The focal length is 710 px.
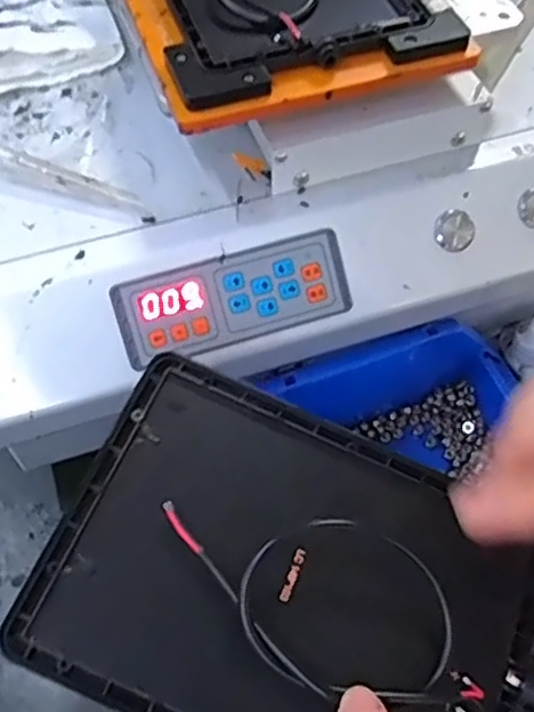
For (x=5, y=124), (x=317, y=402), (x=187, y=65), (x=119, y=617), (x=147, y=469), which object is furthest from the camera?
(x=317, y=402)

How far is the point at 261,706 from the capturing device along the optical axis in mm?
219

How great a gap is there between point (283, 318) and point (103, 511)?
0.15 m

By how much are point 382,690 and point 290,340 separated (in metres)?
0.18

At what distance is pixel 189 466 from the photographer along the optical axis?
0.25m

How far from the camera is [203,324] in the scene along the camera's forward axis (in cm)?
35.3

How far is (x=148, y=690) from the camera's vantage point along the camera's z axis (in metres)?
0.22

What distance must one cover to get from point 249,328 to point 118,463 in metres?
0.13

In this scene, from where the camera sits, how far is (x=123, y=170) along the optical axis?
379 millimetres

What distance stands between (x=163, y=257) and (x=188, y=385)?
0.343ft

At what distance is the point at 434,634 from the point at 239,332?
173mm

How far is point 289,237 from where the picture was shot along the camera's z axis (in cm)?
35.9

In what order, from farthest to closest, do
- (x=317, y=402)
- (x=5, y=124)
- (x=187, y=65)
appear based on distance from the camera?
(x=317, y=402)
(x=5, y=124)
(x=187, y=65)

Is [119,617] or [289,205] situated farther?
[289,205]

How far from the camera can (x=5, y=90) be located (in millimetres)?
411

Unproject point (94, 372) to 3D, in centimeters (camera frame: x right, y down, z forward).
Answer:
(-8.4, 0.9, 34.6)

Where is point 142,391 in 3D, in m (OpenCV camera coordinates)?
(-0.046, 0.014, 0.261)

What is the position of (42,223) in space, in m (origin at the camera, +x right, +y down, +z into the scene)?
(-0.112, -0.066, 0.358)

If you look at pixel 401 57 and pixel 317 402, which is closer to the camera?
pixel 401 57

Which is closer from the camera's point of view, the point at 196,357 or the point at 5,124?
the point at 196,357

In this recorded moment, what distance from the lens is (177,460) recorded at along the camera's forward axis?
0.25 m

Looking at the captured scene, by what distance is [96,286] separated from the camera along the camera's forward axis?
341 mm

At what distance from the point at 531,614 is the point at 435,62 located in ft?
0.83
